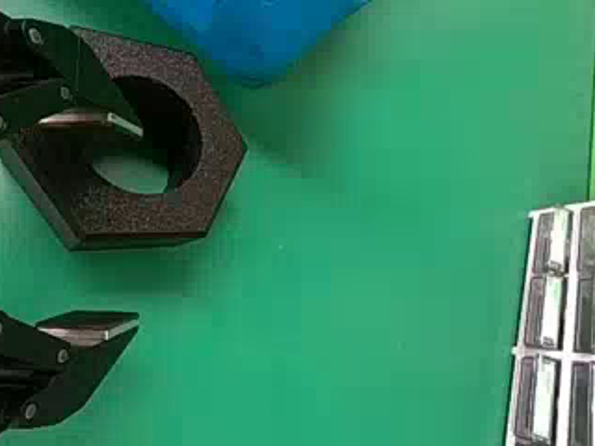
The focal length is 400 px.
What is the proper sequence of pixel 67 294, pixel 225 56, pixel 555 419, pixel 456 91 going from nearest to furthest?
pixel 67 294, pixel 225 56, pixel 555 419, pixel 456 91

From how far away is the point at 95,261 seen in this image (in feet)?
0.629

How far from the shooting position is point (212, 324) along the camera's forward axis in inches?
8.76

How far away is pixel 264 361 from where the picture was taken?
23.8 cm

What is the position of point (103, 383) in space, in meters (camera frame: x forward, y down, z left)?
(0.187, 0.075, 0.090)

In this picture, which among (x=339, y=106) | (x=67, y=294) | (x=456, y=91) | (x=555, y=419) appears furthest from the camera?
(x=456, y=91)

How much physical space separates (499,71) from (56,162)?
0.472 metres

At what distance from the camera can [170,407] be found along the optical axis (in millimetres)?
203

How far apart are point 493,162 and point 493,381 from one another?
8.81 inches

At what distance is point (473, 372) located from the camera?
1.173 feet

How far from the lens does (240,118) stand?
0.250 metres

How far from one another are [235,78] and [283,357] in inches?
6.81

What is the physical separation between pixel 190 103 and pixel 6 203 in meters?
0.090

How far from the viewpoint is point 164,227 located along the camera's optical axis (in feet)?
0.548

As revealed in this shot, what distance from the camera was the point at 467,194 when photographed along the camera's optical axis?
1.271ft

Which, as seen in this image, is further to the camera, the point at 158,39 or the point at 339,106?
the point at 339,106

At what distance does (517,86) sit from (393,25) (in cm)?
22.5

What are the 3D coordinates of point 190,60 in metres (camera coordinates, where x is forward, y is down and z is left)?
(0.187, -0.075, 0.049)

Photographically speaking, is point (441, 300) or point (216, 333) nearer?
point (216, 333)

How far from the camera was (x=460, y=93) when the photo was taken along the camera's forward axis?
40.1cm

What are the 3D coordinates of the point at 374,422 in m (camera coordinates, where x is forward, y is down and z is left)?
(0.283, 0.143, -0.055)

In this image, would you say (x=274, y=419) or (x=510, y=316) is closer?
(x=274, y=419)

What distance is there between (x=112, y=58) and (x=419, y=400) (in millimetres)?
308
